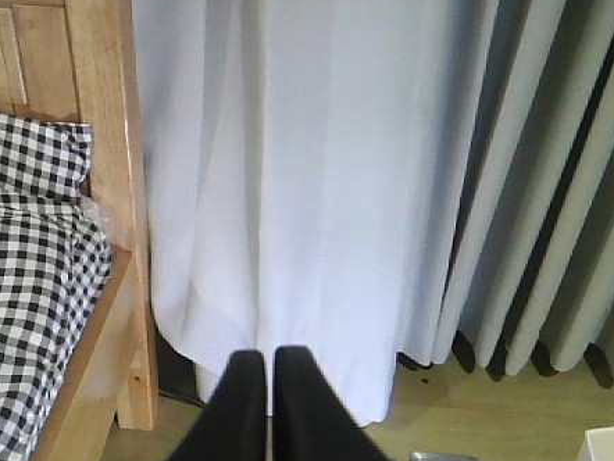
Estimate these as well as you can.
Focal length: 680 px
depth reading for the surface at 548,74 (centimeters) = 109.4
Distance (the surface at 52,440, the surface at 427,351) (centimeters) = 81.6
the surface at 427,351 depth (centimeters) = 135.0
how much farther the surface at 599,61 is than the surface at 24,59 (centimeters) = 17.7
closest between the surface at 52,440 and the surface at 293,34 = surface at 52,440
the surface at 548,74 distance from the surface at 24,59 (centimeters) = 76.8
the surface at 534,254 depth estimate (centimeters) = 125.9
